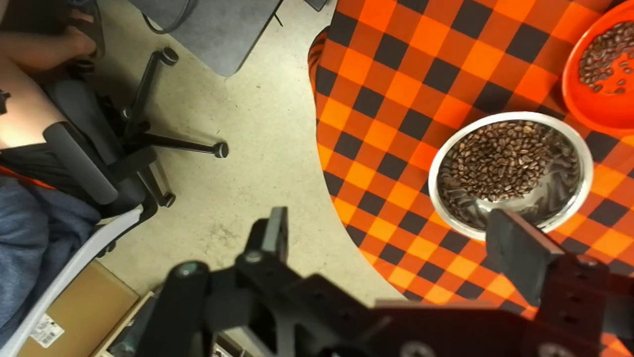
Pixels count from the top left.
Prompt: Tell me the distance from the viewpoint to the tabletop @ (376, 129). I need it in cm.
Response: 58.3

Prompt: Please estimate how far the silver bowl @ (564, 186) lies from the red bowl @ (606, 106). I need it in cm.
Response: 11.5

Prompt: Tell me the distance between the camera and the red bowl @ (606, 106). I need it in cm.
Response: 47.9

